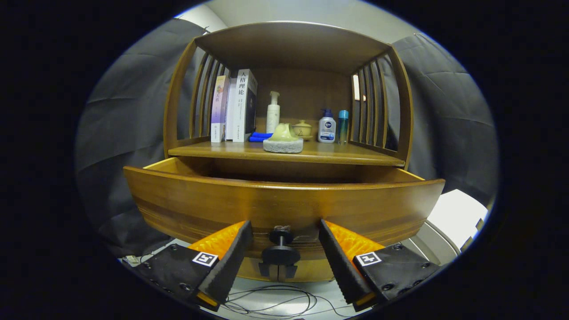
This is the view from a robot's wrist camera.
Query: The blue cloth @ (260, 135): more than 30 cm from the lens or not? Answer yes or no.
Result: Yes
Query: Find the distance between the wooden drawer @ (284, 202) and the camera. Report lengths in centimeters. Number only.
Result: 13.5
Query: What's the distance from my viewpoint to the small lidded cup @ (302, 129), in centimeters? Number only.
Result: 47.4
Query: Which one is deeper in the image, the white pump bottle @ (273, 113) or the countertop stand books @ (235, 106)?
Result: white pump bottle
